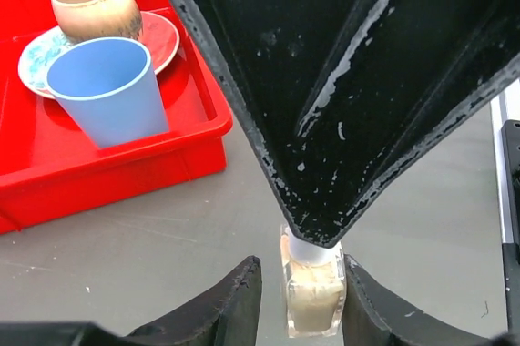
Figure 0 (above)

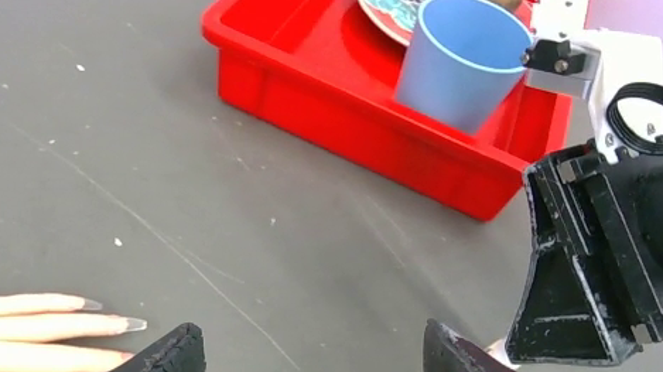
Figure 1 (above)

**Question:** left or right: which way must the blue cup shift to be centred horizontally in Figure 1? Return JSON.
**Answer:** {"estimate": "left"}

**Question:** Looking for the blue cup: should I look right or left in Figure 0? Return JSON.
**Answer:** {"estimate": "left"}

